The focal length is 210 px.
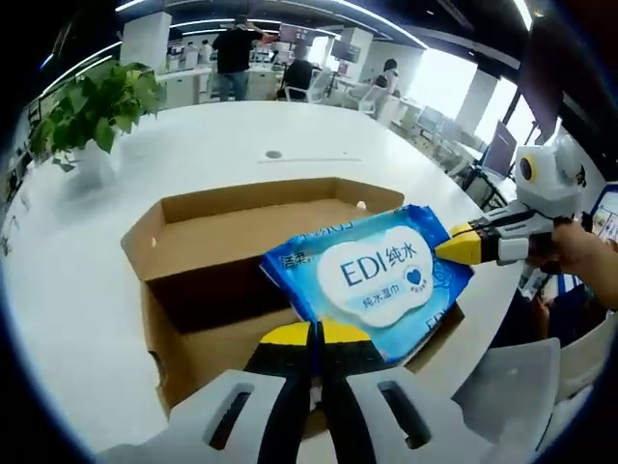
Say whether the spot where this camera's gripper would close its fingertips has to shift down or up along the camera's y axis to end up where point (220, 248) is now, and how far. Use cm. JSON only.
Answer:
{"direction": "up", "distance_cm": 3.3}

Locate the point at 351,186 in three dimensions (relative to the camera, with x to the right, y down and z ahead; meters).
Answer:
(0.057, -0.074, 0.332)

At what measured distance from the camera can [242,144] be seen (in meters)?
0.48

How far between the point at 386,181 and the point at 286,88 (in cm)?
242.4

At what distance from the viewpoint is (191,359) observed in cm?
15.5

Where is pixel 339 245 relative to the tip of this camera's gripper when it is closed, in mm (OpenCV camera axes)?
(20, -39, 30)

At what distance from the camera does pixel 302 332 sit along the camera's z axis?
9.6cm

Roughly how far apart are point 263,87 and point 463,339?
3.17 m

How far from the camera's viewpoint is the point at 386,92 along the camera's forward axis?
2562mm

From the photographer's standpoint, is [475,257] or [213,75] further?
[213,75]

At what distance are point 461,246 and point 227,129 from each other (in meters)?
0.65

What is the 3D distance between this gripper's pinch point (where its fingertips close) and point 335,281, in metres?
0.02

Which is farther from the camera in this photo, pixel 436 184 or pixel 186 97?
pixel 186 97

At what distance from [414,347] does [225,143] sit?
56.5 centimetres

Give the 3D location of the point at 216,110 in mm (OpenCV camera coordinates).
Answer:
(-401, -480, 645)

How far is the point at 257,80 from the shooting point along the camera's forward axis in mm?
2184

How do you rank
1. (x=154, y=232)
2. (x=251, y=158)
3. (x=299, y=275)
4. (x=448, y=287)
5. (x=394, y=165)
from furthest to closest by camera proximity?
(x=394, y=165) > (x=251, y=158) > (x=154, y=232) > (x=448, y=287) > (x=299, y=275)

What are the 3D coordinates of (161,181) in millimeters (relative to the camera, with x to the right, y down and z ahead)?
(-322, -102, 325)

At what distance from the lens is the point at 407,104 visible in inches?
142.97

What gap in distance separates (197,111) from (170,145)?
33.2cm

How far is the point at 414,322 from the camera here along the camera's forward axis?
0.434ft

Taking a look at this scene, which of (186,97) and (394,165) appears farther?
(186,97)

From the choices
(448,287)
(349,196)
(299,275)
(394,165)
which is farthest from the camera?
(394,165)

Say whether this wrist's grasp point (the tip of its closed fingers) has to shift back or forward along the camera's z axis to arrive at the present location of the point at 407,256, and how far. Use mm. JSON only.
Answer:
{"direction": "forward", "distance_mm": 38}

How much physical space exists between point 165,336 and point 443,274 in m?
0.26

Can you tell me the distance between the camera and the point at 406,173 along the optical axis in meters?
0.58

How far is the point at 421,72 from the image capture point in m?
3.42
